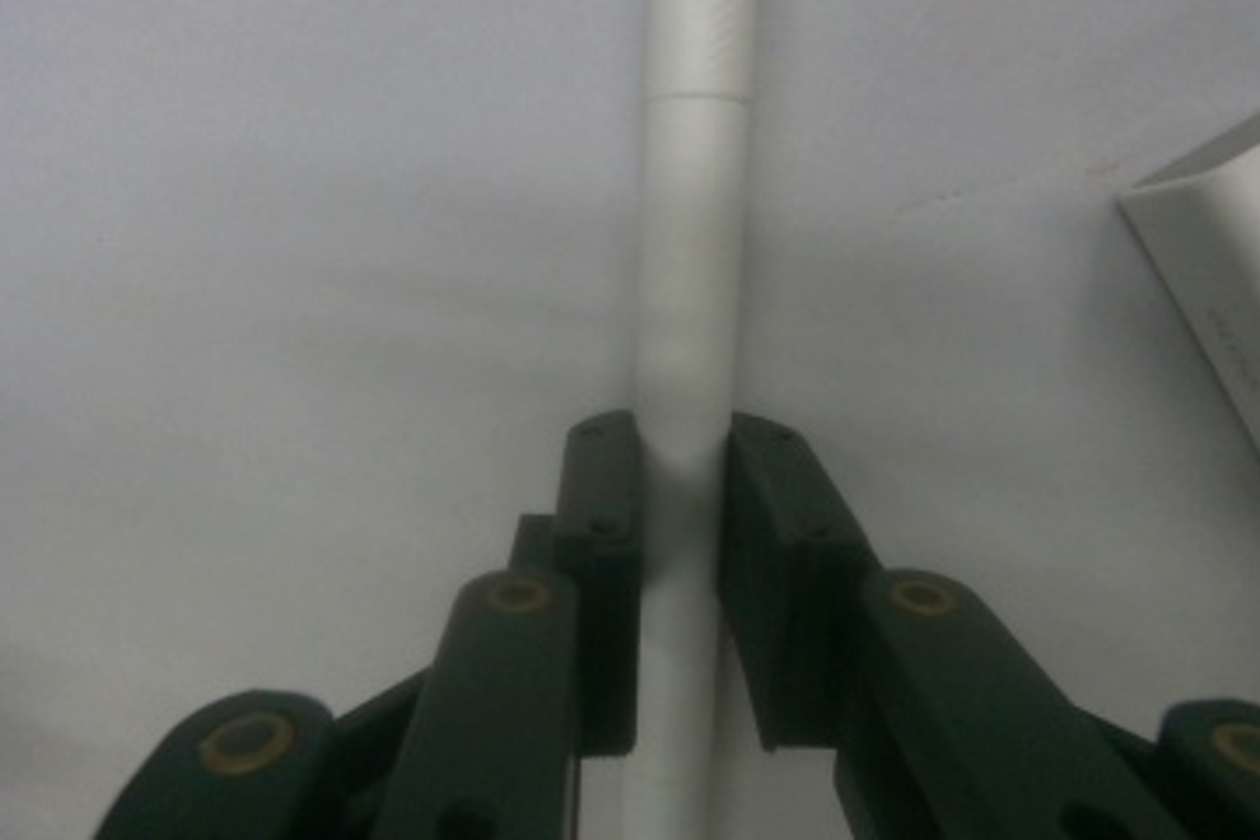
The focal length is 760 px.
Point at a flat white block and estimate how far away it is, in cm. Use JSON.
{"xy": [1254, 316], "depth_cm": 7.8}
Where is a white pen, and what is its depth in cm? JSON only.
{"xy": [694, 211], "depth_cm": 8.0}
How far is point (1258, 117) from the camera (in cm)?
8.7
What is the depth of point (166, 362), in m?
0.122
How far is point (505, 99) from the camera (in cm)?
10.3
